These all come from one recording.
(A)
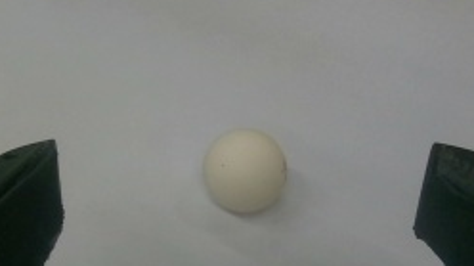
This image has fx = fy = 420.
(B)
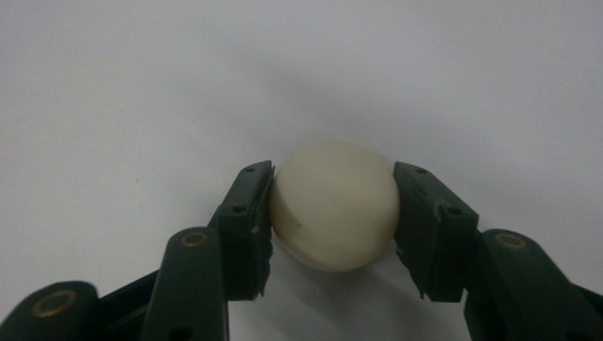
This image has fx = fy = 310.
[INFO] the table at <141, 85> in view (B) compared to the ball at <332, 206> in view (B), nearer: the ball
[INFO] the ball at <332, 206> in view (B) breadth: 0.04 metres
